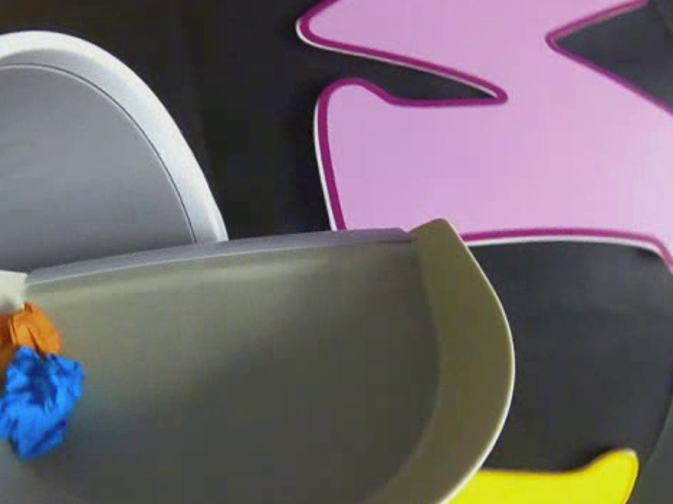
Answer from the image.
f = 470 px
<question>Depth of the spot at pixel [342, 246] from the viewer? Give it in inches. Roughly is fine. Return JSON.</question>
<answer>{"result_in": 7}</answer>
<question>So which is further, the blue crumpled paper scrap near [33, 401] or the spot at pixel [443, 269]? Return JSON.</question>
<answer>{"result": "spot at pixel [443, 269]"}</answer>
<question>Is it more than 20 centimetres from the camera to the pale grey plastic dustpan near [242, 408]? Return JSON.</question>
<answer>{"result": false}</answer>
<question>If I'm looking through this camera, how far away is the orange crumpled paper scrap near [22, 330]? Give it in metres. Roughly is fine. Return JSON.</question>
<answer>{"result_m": 0.14}</answer>
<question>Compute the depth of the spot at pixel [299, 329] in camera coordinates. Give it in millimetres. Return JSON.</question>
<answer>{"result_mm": 160}</answer>
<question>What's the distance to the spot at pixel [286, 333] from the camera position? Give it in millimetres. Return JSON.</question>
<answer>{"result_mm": 159}</answer>
